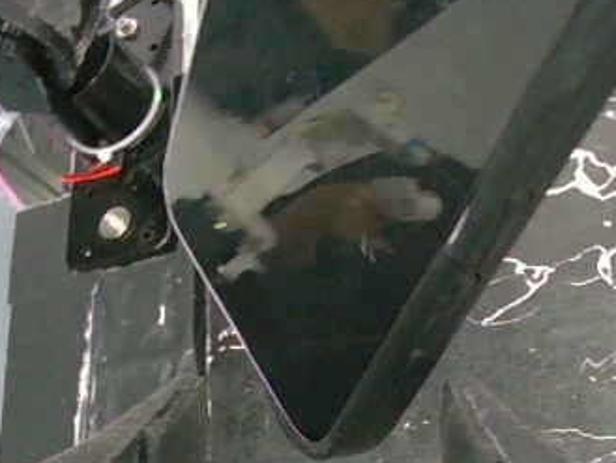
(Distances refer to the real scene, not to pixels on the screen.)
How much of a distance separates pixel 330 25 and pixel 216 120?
1.55 inches

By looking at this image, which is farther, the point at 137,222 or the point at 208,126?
the point at 137,222

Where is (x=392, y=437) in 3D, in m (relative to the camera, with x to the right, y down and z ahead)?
(0.039, 0.094, 0.362)

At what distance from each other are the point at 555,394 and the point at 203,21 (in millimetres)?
259

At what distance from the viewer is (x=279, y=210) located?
0.13 meters

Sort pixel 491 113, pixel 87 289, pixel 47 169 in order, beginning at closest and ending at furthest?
1. pixel 491 113
2. pixel 87 289
3. pixel 47 169

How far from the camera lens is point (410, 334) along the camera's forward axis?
0.11 meters

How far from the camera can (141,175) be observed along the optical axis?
1.617ft

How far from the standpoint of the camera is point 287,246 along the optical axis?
0.431 ft

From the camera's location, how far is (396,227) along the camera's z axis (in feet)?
0.35

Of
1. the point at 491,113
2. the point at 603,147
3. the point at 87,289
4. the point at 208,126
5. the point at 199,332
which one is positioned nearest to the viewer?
the point at 491,113

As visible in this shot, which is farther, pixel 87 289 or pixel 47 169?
pixel 47 169

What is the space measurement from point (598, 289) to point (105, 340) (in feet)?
0.86

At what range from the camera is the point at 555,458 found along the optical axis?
9.6 cm

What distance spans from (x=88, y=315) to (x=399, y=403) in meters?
0.37

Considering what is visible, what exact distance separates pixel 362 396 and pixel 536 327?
259 mm

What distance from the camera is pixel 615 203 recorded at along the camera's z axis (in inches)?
14.72

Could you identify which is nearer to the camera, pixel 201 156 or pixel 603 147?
pixel 201 156

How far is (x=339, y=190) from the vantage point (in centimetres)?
11.7

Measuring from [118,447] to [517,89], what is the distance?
0.07 metres

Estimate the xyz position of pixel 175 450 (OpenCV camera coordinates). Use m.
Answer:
(-0.019, 0.032, 0.119)

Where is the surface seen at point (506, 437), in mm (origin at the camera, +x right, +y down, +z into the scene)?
(27, 28, 106)

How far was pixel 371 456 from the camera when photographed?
0.36m
